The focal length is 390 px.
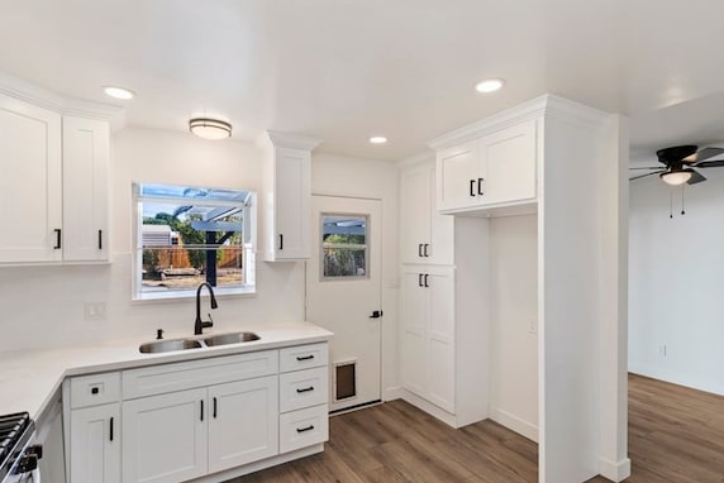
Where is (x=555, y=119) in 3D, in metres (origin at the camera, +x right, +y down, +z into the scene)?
(1.22, -0.77, 2.44)

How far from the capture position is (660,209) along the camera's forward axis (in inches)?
181

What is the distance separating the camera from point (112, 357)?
234 cm

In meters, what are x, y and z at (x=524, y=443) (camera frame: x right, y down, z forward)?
(1.33, 1.65, 3.14)

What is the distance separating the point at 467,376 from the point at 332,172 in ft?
7.43

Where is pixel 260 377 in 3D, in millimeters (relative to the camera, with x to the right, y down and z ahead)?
(-706, 945, 2684)

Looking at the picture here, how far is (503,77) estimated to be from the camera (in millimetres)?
2087

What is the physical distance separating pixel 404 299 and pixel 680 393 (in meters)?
3.19

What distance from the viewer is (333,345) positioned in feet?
12.2

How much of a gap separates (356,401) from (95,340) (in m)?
2.30

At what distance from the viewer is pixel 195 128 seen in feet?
8.93

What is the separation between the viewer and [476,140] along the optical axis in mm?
2847

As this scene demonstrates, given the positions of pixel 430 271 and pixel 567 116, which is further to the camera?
pixel 430 271

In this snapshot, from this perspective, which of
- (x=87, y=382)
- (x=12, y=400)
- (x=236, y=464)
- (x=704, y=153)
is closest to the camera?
(x=12, y=400)

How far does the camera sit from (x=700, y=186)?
4.23m

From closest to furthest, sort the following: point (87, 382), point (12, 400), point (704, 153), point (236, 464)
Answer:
1. point (12, 400)
2. point (87, 382)
3. point (236, 464)
4. point (704, 153)

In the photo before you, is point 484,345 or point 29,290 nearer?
point 29,290

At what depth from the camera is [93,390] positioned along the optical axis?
86.1 inches

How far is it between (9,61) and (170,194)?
4.28 ft

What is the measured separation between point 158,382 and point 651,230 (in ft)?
17.5

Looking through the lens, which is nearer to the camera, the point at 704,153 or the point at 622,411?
the point at 622,411

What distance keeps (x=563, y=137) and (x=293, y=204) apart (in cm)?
203

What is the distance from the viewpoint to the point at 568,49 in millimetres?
1802
